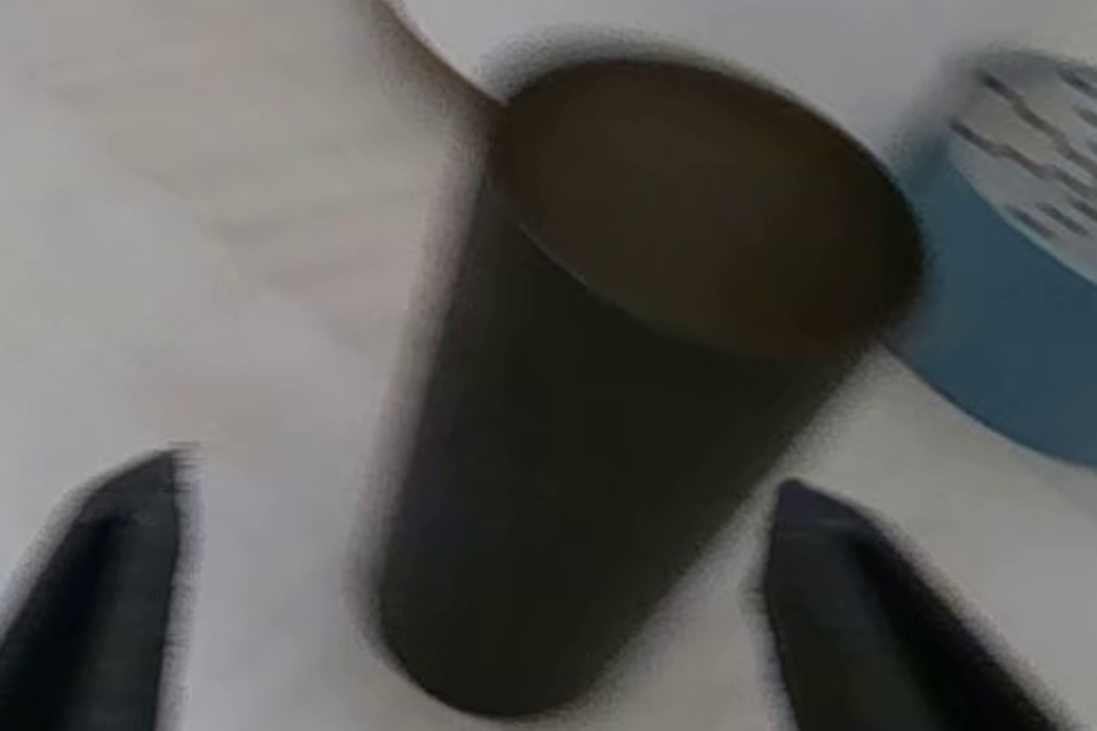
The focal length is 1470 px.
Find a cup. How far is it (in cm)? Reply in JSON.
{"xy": [606, 384], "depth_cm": 23.0}
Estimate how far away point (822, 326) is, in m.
0.263
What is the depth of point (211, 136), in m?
0.439
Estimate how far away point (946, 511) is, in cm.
38.9
